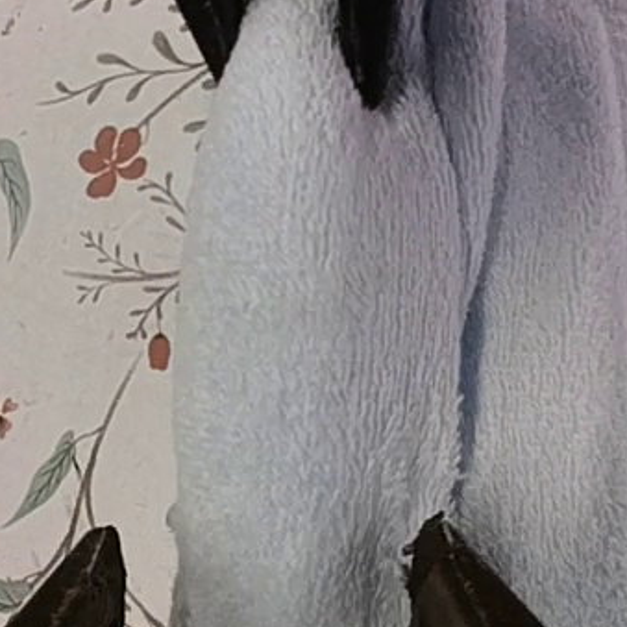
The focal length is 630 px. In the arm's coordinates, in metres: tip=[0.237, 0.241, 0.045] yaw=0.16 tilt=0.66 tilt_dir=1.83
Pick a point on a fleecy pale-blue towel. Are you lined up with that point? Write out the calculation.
Fleecy pale-blue towel: pixel (529, 300)
Where the gripper would land if lowered straight down: (268, 555)
Error right in the image ~ 0.059 m
Error up in the image ~ 0.043 m
Image right, in the arm's axes = (cos(yaw), sin(yaw)) = (cos(0.16), sin(0.16)) = (0.987, 0.159)
Image up, in the arm's axes = (-sin(yaw), cos(yaw)) = (-0.159, 0.987)
Move = error right * image right + error up * image up = 0.059 * (0.987, 0.159) + 0.043 * (-0.159, 0.987) = (0.051, 0.052) m
Goal = tip + move = (0.237, 0.241) + (0.051, 0.052) = (0.288, 0.293) m
Distance to move = sqrt(0.051**2 + 0.052**2) = 0.073 m
Lined up (within 0.02 m)? 0.073 >= 0.02, so no
